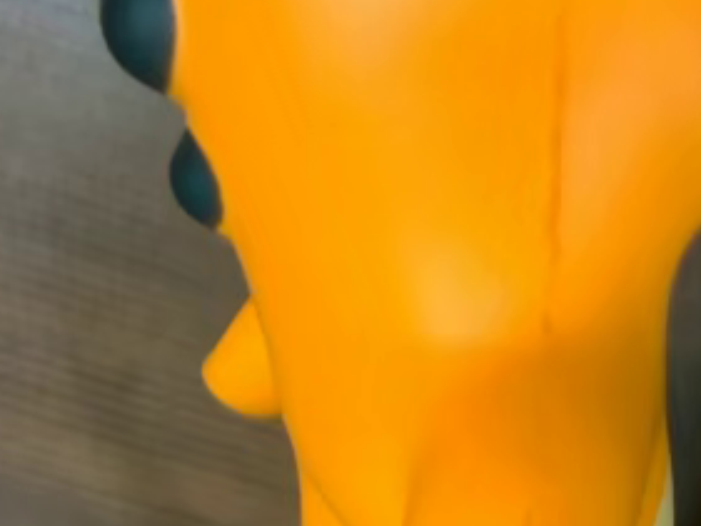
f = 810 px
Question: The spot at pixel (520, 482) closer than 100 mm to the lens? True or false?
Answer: true

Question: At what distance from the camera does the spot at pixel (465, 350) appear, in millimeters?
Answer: approximately 65 mm

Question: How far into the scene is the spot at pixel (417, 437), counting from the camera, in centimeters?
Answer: approximately 6.9 cm

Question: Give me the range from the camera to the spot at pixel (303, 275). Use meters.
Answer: approximately 0.074 m

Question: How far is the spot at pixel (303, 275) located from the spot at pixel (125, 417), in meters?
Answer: approximately 0.092 m

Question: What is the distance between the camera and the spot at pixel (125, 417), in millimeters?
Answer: approximately 154 mm

